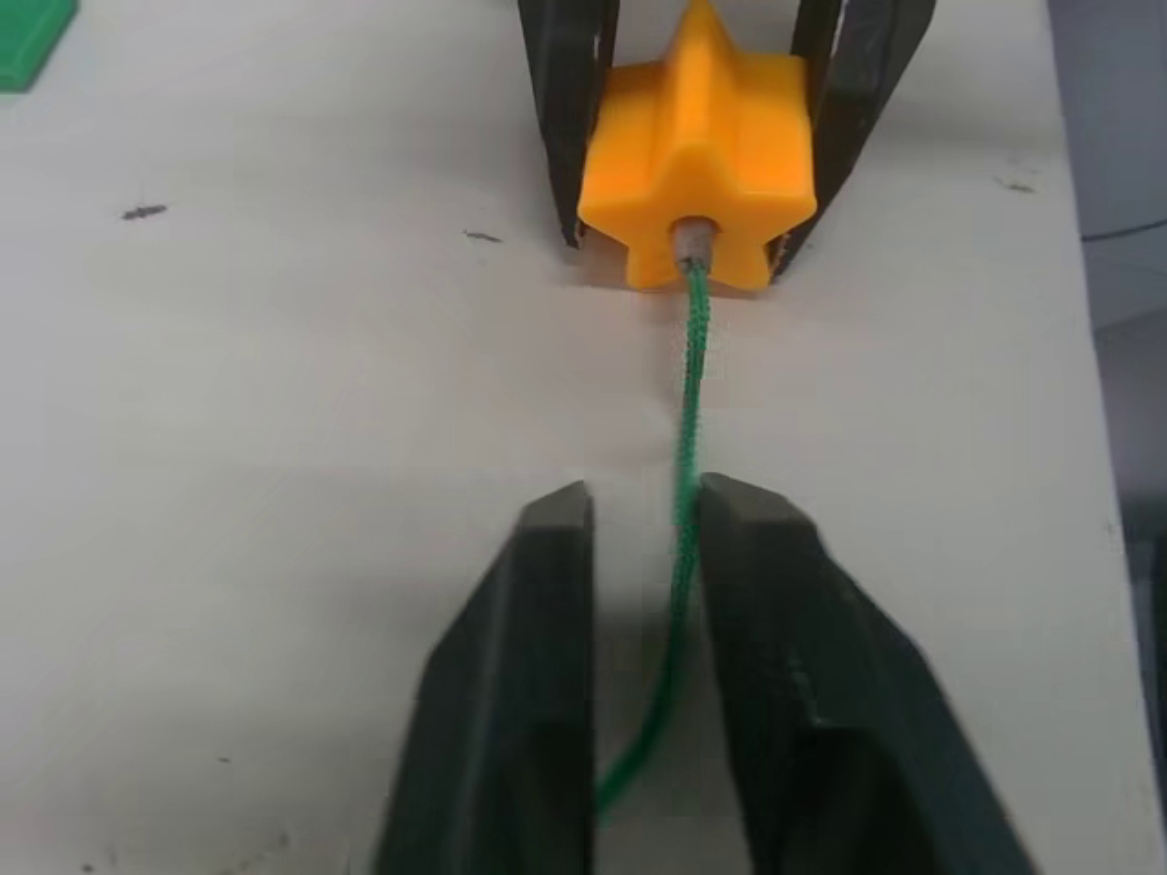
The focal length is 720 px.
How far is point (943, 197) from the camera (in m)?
0.131
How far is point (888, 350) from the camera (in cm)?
11.6
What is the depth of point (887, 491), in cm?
10.6
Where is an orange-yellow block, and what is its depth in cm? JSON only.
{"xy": [702, 132], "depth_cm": 9.5}
